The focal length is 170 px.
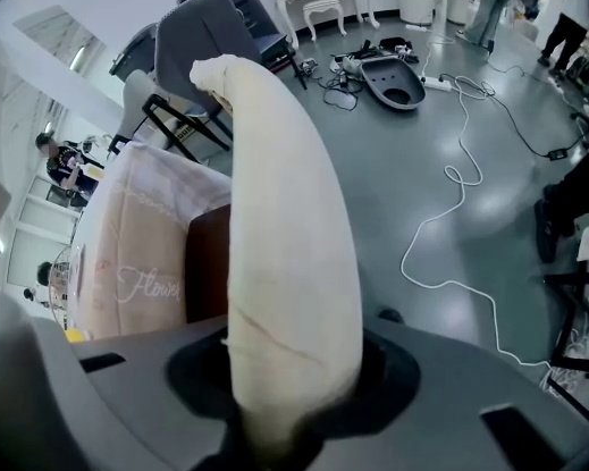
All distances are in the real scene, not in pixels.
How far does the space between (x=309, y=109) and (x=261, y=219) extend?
3.919 feet

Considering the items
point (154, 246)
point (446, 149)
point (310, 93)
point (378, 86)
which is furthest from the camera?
point (310, 93)

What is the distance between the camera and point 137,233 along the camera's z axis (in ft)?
0.794

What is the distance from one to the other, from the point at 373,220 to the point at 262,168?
0.696 m

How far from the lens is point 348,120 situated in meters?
0.824

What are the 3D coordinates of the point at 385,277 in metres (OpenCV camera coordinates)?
(0.351, 0.166, 0.612)

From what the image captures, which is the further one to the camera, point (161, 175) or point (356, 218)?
point (356, 218)

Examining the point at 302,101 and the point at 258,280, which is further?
the point at 302,101

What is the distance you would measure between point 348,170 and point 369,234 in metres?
0.322

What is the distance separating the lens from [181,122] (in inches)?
28.72

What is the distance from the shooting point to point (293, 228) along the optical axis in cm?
6.8

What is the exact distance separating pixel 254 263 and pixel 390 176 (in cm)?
81.3

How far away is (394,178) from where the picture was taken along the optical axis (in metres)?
0.676

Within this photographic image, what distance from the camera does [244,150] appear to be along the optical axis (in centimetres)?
7.4

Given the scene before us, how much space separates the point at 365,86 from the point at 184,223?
1274 mm

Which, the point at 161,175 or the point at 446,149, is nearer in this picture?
the point at 161,175

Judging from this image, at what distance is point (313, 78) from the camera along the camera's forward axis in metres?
1.005

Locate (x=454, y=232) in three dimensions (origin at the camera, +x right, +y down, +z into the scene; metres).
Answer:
(0.646, -0.005, 0.542)

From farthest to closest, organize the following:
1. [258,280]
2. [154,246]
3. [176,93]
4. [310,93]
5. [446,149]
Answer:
[310,93] > [446,149] > [176,93] > [154,246] > [258,280]

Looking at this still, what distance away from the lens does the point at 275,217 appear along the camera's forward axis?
6.7 centimetres

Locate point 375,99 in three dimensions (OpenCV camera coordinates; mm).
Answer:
(488, -815, 796)

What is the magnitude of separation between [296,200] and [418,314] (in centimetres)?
73.2

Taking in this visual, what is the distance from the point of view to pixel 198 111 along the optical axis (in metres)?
0.625
